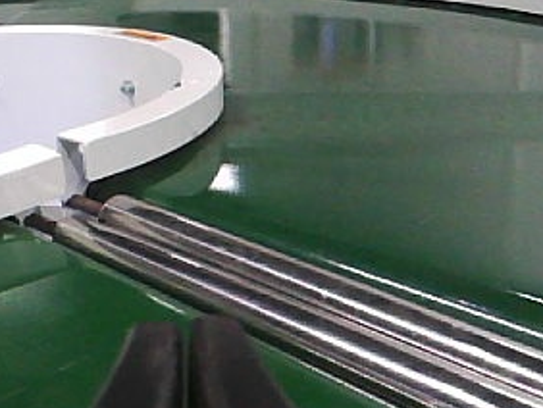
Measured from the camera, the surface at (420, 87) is 97.2 cm away.
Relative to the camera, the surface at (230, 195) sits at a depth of 71.0 cm.
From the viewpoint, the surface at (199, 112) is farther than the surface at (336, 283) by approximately 24.3 cm.
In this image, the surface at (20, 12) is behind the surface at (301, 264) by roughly 91.8 cm.
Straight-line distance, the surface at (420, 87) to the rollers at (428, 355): 52.1 cm.
